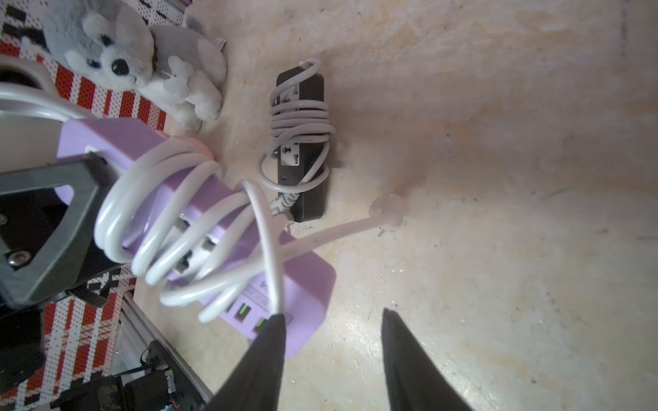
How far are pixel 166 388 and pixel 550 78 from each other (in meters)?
0.655

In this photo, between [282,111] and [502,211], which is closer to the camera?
[502,211]

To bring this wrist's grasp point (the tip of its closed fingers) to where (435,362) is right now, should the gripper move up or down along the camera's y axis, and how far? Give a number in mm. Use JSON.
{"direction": "down", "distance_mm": 85}

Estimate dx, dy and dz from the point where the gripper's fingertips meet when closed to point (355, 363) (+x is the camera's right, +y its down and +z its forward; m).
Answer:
(0.025, 0.113, 0.155)

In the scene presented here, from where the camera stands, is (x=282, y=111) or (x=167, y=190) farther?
(x=282, y=111)

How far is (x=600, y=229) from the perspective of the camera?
0.161 meters

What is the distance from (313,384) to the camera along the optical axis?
27.6 centimetres

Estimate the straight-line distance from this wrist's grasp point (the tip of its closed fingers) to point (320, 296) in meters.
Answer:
0.023

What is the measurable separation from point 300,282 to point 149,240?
0.070 m

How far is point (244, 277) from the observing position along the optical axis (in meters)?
0.099

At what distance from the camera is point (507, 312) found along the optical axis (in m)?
0.185

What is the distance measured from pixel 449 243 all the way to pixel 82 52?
1.581ft

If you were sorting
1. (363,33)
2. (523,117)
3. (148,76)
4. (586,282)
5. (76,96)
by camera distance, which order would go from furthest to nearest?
(76,96)
(148,76)
(363,33)
(523,117)
(586,282)

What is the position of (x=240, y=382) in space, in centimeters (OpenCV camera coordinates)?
(-2.4, 4.5, 6.2)

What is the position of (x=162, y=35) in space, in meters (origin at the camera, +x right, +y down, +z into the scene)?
(-0.268, -0.247, 0.365)

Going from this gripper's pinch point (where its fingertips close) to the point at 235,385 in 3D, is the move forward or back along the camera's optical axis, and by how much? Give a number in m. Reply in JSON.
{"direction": "back", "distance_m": 0.034}

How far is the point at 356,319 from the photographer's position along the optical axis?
0.254m

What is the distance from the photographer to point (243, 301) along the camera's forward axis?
114 millimetres

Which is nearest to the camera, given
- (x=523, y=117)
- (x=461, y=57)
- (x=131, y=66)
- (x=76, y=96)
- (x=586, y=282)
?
(x=586, y=282)

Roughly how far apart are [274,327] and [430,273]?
0.581 ft

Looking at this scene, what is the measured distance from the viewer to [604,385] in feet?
0.506

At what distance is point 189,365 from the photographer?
0.423 metres

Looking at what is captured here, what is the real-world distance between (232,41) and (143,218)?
1.509 feet

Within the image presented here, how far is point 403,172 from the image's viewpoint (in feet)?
0.790

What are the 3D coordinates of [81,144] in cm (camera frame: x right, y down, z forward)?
(-12.1, -2.6, 11.1)

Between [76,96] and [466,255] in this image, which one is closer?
[466,255]

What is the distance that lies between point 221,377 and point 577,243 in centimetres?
46.8
